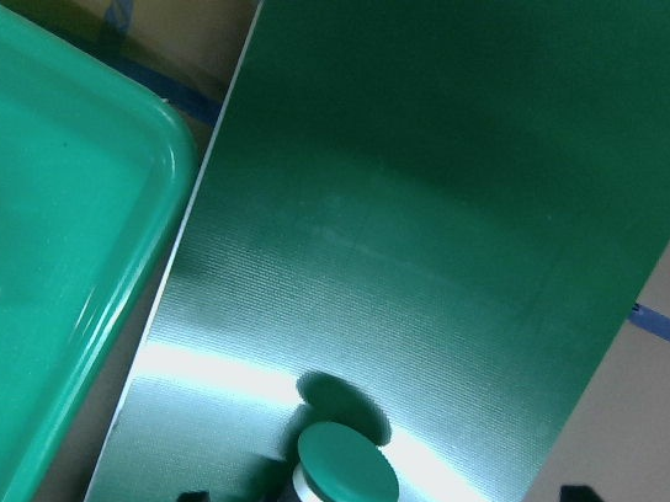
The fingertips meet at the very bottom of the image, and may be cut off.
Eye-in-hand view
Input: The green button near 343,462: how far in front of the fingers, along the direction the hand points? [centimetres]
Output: 3.0 cm
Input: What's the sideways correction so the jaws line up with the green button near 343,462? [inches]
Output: Left 0.4 in
